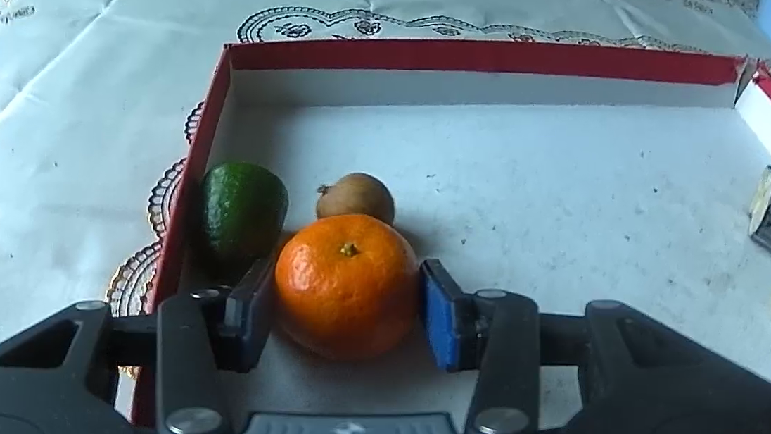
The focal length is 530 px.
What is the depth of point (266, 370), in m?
0.144
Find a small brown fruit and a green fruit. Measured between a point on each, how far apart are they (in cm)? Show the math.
Small brown fruit: at (357, 194), depth ≈ 17.2 cm
Green fruit: at (244, 203), depth ≈ 16.3 cm
Offset in the image plane ≈ 3.6 cm
Depth offset = 17.2 - 16.3 = 0.9 cm
Total distance = √(offset in the image plane² + depth offset²) = √(3.6² + 0.9²) = 3.7 cm
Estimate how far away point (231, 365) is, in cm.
10.2
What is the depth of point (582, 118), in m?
0.254
